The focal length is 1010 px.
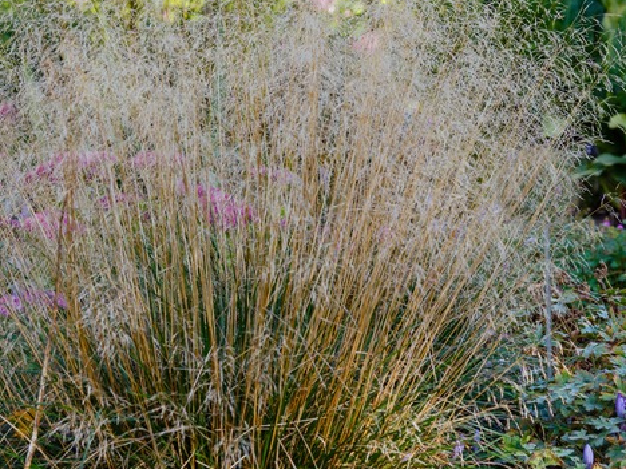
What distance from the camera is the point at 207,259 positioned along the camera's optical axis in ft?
6.35

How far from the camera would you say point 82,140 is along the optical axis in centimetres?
204

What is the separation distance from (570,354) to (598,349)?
0.41 meters

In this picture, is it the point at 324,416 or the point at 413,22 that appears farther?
the point at 413,22

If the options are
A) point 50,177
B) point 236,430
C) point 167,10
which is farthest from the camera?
point 167,10

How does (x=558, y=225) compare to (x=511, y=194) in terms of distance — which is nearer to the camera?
(x=511, y=194)

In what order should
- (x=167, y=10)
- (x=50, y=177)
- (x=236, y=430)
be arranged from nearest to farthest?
(x=236, y=430) → (x=50, y=177) → (x=167, y=10)

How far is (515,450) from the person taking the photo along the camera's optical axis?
7.36ft

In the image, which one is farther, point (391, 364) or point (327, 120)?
point (327, 120)

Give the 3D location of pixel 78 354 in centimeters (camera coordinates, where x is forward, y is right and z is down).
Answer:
(200, -47, 24)

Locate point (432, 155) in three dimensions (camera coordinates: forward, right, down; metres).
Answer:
(2.43, 0.28, -0.19)

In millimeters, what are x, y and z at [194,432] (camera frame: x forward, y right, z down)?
(1927, -226, 379)

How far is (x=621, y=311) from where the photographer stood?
10.1ft

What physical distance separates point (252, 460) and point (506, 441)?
2.13 ft

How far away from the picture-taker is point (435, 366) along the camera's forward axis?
249 centimetres

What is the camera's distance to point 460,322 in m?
2.52

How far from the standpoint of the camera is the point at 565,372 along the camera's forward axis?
2501mm

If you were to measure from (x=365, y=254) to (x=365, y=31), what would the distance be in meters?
0.70

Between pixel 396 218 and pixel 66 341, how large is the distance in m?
0.73

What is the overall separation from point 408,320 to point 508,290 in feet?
1.63

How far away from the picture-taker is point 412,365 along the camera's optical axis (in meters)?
2.20

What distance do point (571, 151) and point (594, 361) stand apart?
1.85 feet

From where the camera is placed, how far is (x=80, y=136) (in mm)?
2080
